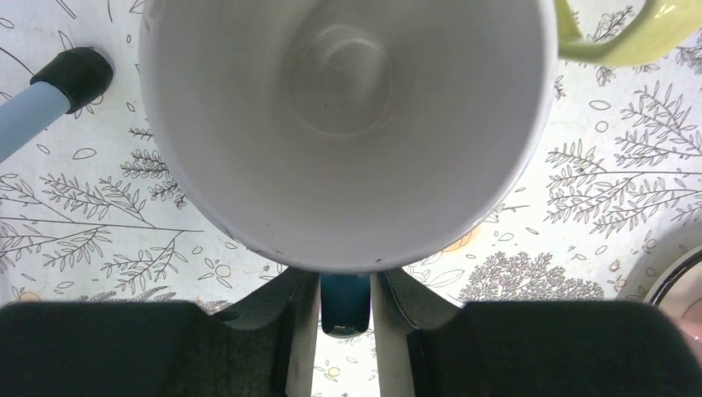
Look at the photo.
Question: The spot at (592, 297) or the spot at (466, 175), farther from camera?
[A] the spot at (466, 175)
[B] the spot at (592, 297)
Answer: B

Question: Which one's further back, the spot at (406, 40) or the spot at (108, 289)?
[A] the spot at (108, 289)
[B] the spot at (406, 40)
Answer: A

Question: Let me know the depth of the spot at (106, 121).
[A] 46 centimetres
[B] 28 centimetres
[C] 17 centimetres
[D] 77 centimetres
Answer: C

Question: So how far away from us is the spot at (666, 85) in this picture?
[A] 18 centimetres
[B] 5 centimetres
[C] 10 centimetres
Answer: A

